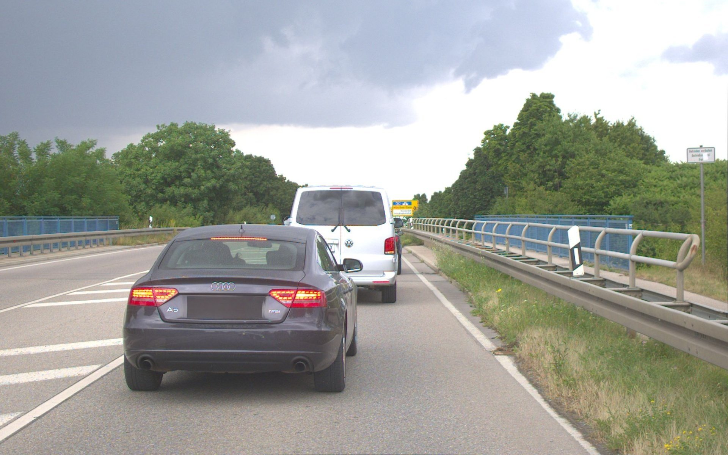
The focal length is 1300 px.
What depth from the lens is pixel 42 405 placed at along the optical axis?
10.1 m

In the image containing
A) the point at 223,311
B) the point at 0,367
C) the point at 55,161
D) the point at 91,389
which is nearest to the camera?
the point at 223,311

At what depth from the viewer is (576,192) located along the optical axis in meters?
61.8

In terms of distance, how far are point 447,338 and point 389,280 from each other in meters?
5.03

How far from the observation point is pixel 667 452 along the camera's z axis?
7557 mm

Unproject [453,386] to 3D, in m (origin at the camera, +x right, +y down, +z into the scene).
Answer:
(0.82, 1.44, 11.57)

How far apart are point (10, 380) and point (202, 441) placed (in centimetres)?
368

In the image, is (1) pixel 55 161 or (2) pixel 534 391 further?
(1) pixel 55 161

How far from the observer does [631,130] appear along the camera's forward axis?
77426mm

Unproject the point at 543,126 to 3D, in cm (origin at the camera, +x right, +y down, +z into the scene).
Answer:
(921, -483, 6566)

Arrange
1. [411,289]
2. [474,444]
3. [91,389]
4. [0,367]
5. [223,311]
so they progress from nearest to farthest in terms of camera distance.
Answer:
1. [474,444]
2. [223,311]
3. [91,389]
4. [0,367]
5. [411,289]

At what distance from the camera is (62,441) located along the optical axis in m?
8.63

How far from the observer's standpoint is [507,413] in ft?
32.5

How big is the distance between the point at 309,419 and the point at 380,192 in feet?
37.2

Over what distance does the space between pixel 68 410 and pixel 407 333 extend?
698cm

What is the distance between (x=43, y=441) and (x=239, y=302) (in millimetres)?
1974

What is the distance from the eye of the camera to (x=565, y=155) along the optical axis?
63918mm

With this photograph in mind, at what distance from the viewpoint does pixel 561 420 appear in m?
9.69

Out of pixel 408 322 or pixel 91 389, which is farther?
pixel 408 322

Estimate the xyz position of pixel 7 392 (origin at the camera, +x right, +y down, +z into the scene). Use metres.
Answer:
(-2.96, 1.41, 10.85)

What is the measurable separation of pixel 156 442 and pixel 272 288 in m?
1.73

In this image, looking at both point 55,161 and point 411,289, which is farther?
point 55,161

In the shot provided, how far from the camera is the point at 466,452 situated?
8282 mm
